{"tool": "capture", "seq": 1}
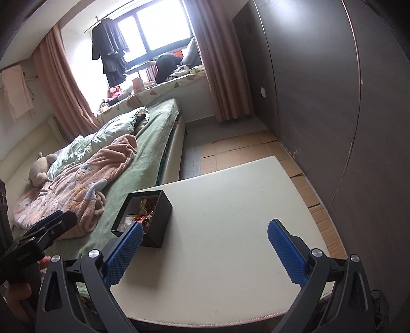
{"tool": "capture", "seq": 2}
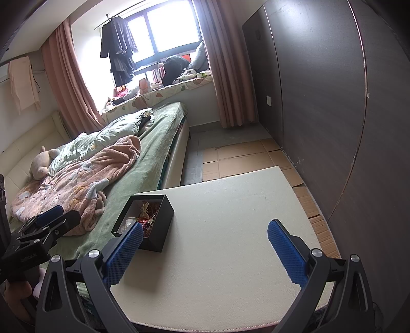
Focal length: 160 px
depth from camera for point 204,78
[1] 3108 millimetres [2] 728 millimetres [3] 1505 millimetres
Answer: 3
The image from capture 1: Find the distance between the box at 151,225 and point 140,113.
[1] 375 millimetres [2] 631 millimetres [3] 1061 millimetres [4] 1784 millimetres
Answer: 3
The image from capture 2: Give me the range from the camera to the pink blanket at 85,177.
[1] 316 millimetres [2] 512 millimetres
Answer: 2
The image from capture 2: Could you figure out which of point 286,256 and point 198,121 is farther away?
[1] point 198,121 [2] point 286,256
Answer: 1
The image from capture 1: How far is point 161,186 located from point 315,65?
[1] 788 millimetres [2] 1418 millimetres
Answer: 1
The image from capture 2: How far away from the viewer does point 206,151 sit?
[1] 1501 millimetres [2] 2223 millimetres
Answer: 1
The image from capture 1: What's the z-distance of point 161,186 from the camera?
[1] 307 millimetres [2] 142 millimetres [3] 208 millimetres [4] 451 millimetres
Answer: 4
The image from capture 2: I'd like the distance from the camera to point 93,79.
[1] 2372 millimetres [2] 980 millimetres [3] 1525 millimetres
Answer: 3
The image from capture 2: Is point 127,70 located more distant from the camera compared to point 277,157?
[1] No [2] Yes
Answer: 2
